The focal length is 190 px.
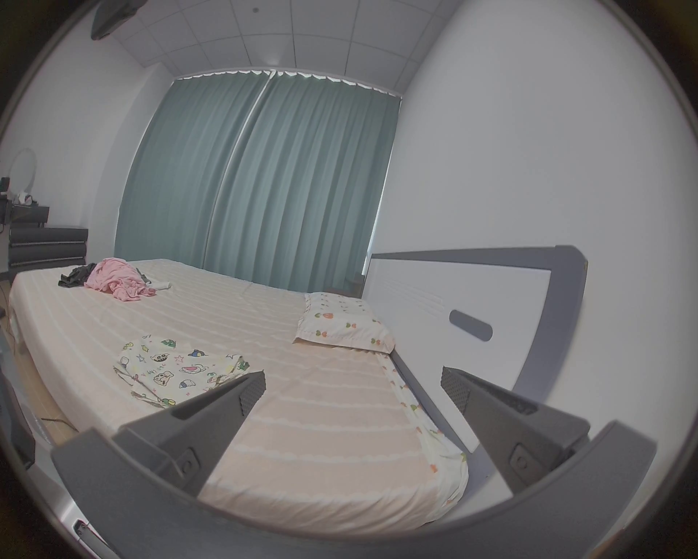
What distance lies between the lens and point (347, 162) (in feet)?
5.79

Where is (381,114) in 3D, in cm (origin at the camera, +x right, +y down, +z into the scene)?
(38.3, -191.2, 171.6)

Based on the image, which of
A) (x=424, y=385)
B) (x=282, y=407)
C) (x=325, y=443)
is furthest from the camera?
(x=424, y=385)

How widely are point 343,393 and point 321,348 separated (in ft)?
0.84

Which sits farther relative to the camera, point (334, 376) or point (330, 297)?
point (330, 297)

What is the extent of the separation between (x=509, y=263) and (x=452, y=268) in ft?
0.66

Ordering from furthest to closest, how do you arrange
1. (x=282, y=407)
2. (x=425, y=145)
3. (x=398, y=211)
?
(x=398, y=211) → (x=425, y=145) → (x=282, y=407)

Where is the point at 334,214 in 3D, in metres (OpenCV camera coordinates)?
(-0.142, -0.657, 1.835)

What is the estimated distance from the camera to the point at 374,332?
77.9 cm

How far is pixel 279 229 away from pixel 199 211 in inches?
36.18

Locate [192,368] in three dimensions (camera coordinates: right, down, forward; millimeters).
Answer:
(-366, 205, 337)

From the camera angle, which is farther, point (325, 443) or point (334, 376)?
point (334, 376)

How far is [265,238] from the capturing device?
5.760 feet

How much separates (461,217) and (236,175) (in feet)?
6.79

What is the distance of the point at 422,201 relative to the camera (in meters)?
0.84

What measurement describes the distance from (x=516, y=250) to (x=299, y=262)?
1759 millimetres

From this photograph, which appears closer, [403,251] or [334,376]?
[334,376]

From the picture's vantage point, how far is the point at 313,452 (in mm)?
266

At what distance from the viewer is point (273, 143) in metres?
1.62

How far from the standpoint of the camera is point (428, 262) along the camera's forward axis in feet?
2.20

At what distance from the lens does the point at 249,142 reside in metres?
1.58

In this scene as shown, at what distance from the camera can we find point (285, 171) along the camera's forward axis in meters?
1.69

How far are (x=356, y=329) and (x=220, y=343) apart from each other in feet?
1.69
